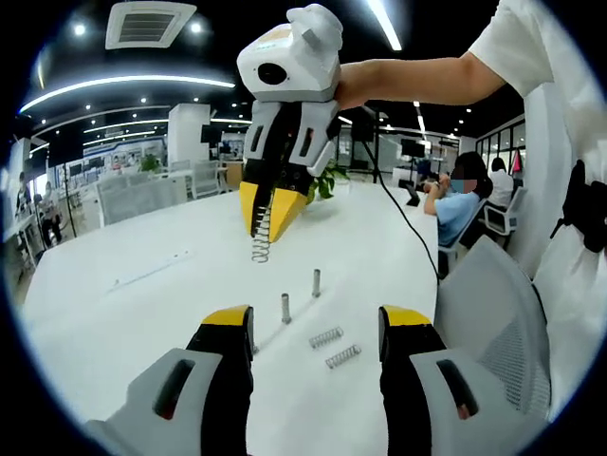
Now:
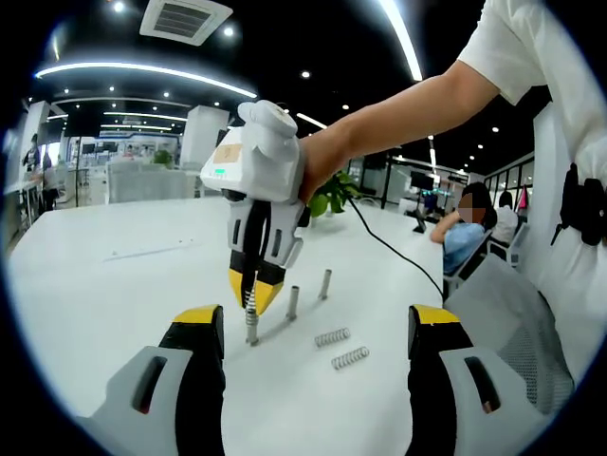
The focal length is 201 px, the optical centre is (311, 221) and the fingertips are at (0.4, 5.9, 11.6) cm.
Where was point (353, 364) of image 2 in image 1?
[347, 362]
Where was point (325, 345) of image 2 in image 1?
[320, 345]
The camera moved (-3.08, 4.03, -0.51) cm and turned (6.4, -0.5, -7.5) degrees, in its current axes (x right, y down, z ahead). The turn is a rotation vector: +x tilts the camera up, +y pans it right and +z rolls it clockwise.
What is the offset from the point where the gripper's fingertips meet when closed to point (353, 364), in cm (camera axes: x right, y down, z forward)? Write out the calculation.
Match in image 1: (347, 362)
Lens distortion: too large to triangulate
Estimated depth ≈ 21.0 cm
Right of the camera ≈ 5.5 cm
Down from the camera ≈ 18.7 cm
From the fingertips = (right, down, depth) - fingertips = (5.5, 18.7, 21.0) - (0.4, 5.9, 11.6) = (5.1, 12.8, 9.4) cm
Between the fingers? no
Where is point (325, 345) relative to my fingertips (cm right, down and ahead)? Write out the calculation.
Match in image 1: (320, 345)
Lens distortion: too large to triangulate
Estimated depth ≈ 24.2 cm
Right of the camera ≈ 2.0 cm
Down from the camera ≈ 17.2 cm
From the fingertips = (right, down, depth) - fingertips = (2.0, 17.2, 24.2) - (0.4, 5.9, 11.6) = (1.6, 11.3, 12.6) cm
Between the fingers? no
